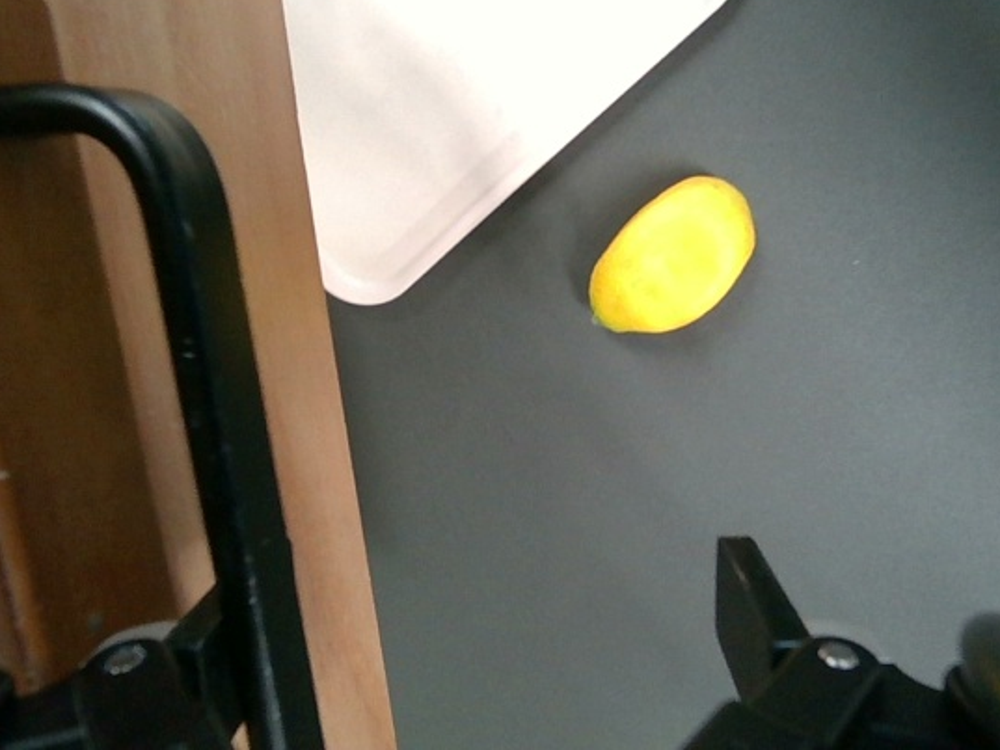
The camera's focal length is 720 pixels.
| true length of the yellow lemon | 8.2 centimeters. |
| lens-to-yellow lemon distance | 31.1 centimeters. |
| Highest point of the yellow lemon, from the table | 4.1 centimeters. |
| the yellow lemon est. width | 5.2 centimeters. |
